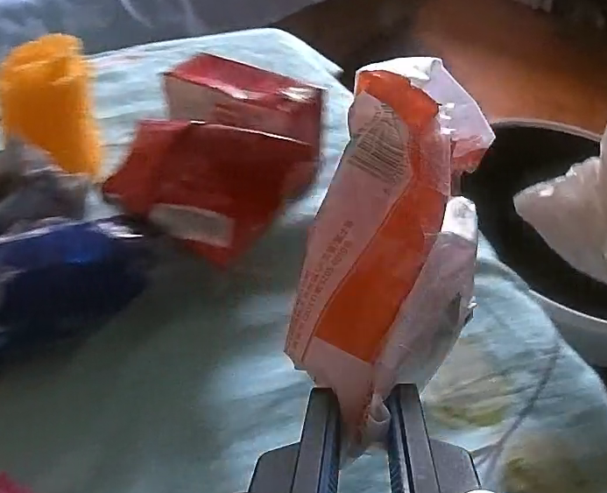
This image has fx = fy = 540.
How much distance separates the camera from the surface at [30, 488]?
Around 15.4 cm
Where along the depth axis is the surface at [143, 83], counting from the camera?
Around 35.4 cm
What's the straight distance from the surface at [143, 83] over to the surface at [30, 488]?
Around 27.9 cm
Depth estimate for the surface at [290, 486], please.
Around 8.6 cm
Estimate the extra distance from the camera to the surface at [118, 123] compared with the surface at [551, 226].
Around 13.0 cm
